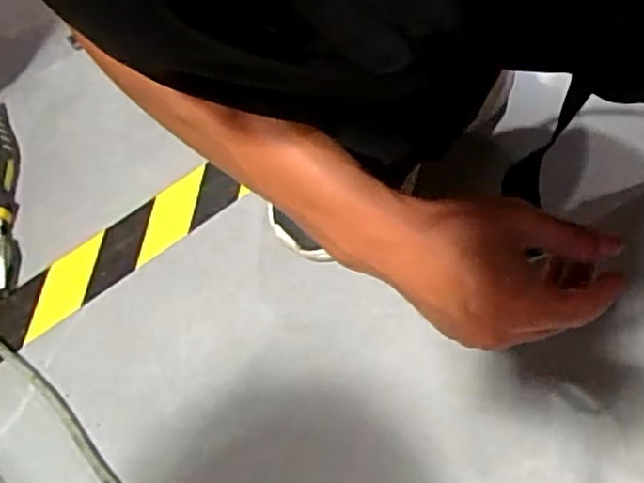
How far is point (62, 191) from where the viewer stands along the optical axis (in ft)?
1.93

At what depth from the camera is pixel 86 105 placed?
61.2cm

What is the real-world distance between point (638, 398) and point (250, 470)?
28.4 cm

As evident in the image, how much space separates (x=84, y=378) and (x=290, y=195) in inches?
10.46

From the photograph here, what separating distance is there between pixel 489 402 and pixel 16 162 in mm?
437

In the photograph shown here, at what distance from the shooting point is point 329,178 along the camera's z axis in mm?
324

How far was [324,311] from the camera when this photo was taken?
0.53 metres

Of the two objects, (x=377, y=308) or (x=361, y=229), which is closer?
(x=361, y=229)

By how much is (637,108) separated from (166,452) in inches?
18.53

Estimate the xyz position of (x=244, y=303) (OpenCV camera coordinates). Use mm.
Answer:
(-59, 48, 532)

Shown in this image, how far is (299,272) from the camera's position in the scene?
0.54m

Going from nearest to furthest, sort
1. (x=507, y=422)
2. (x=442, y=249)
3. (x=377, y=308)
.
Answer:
(x=442, y=249) → (x=507, y=422) → (x=377, y=308)

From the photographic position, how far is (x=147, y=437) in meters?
0.49

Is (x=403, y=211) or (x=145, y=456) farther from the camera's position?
(x=145, y=456)

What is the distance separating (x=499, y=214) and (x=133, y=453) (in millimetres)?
318

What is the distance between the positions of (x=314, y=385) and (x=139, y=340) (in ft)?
0.45

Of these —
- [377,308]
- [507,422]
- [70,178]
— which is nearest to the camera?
[507,422]

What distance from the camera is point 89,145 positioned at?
0.59 metres

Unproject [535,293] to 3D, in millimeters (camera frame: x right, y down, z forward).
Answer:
(103, 25, 315)

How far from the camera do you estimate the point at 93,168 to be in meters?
0.59

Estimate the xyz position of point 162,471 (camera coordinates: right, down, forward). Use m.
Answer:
(-0.110, 0.160, 0.477)

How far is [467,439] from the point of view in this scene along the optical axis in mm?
466

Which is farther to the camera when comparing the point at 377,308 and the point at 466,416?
the point at 377,308
